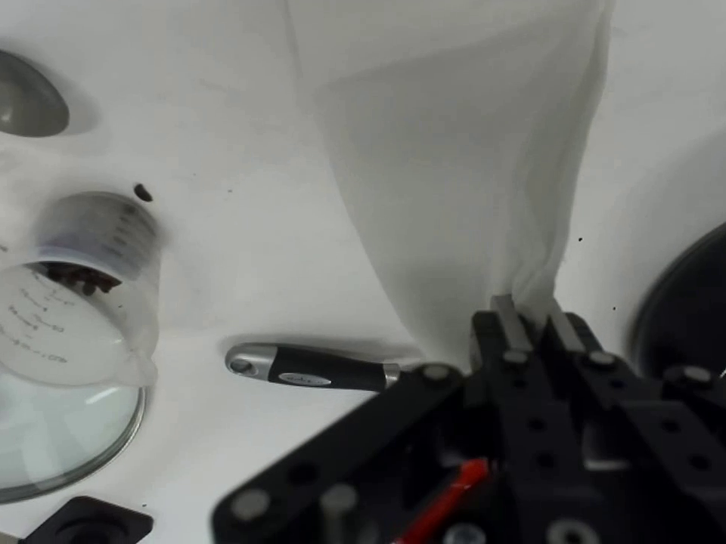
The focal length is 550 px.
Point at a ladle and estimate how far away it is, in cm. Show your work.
Location: (337, 371)
Opposite edges: (310, 388), (315, 346)
Span in the image = sqrt((315 - 310)^2 + (388 - 346)^2) = 42 px
Physical span ≈ 3.1 cm
Distance = focal length * physical span / span in the image = 550 * 3.1 / 42 = 40.6 cm
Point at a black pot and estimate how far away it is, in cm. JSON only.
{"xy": [723, 295], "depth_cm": 44.5}
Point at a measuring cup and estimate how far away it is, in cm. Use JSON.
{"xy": [141, 298], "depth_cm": 28.3}
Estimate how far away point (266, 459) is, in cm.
49.8
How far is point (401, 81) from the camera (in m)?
0.316
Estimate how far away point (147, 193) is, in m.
0.333
